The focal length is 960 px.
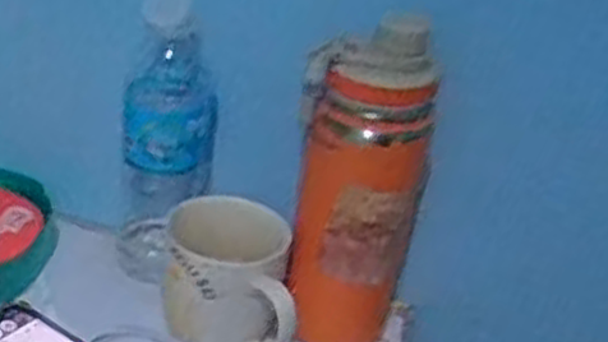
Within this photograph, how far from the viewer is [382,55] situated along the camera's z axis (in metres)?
0.603

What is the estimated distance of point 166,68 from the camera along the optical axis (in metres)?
0.675

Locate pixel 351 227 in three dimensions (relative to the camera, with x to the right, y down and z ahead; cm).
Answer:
(3.0, 3.7, 64.0)

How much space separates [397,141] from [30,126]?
32.1 cm

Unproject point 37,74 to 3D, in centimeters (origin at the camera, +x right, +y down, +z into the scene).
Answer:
(-20.6, -7.6, 73.3)

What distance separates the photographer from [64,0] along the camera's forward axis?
2.213ft

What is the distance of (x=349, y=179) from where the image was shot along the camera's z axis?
0.612 meters

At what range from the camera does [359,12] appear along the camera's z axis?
0.585m

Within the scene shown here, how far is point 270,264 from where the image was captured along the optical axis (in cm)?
63.9

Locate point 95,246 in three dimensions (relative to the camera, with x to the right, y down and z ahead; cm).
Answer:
(-16.9, 6.1, 76.8)

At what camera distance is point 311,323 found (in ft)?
2.263

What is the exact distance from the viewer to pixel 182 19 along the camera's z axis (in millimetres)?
648

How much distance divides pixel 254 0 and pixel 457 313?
0.292 metres

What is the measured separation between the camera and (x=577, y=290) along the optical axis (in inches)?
28.61
